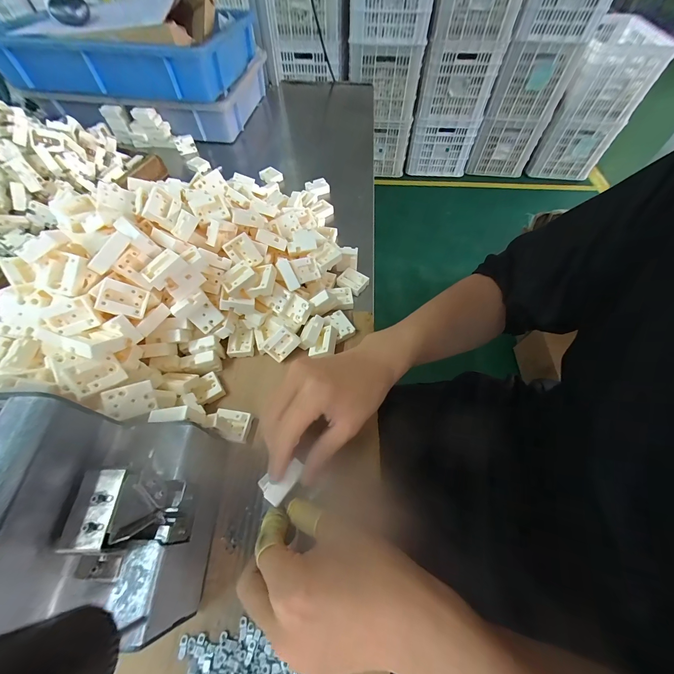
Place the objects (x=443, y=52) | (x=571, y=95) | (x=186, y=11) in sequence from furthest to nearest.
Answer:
(x=571, y=95)
(x=443, y=52)
(x=186, y=11)

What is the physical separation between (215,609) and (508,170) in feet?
7.966

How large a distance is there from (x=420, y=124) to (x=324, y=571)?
2052 mm

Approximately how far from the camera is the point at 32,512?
0.518 feet

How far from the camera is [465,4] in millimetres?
1052

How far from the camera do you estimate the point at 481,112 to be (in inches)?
61.56

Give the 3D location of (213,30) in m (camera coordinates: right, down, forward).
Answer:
(-0.240, -0.599, 0.571)

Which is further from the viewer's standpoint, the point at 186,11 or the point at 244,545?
the point at 186,11

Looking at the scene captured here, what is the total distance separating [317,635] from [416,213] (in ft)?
6.058

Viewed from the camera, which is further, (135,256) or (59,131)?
(59,131)

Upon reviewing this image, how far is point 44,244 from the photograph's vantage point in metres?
0.236

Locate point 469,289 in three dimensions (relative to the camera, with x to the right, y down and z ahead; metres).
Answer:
(0.149, -0.054, 0.328)

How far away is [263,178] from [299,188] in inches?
18.25

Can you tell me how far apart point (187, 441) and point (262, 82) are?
86.4 centimetres

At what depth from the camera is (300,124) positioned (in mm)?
880

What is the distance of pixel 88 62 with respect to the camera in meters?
0.506

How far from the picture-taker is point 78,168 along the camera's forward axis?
44.7 cm

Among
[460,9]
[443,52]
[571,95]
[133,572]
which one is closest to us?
[133,572]

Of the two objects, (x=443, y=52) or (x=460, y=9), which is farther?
(x=443, y=52)

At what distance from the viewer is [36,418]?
165 millimetres

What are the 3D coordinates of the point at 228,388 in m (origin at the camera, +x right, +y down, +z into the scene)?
(-0.119, 0.056, 0.321)

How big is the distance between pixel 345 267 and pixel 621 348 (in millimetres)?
309

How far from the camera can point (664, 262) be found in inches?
9.18
